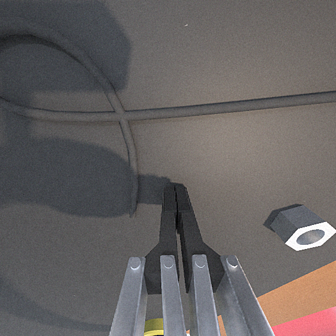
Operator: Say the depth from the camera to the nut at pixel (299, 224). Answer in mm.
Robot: Somewhere near 114 mm.
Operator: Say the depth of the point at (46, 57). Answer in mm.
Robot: Somewhere near 71 mm.
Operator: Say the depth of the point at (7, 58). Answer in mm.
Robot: Somewhere near 71 mm.
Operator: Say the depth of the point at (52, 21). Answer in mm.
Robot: Somewhere near 64 mm.
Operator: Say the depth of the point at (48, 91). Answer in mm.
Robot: Somewhere near 78 mm.
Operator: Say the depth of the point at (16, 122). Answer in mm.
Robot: Somewhere near 87 mm.
